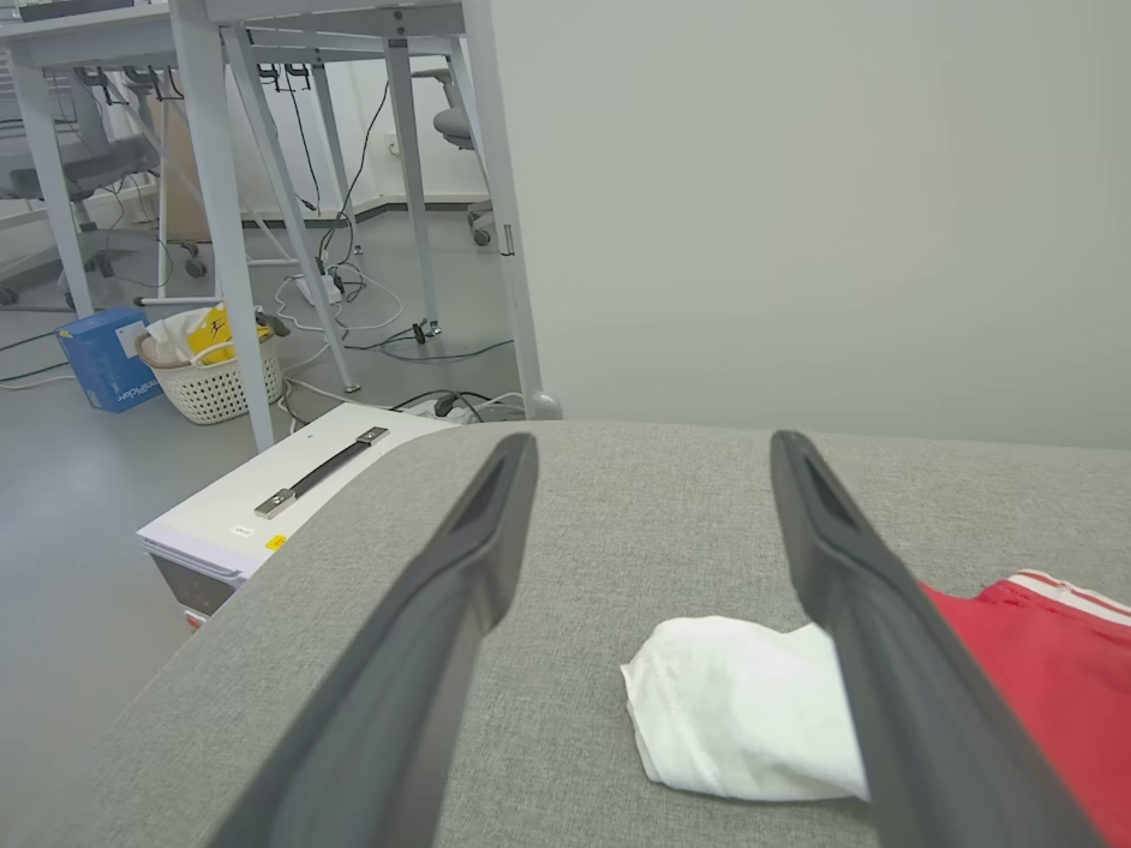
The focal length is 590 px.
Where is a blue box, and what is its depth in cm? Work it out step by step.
Position in the image: (100, 338)
Endpoints: (95, 314), (135, 404)
Apparent size = sqrt((135 - 95)^2 + (404 - 314)^2) = 98 px
Physical size: about 21.4 cm
Depth = focal length * physical size / apparent size = 590 * 21.4 / 98 = 128.8 cm
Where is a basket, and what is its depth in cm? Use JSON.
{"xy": [202, 388], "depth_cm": 120.1}
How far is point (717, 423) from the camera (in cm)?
70.8
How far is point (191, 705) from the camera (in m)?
0.27
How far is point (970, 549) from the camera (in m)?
0.31
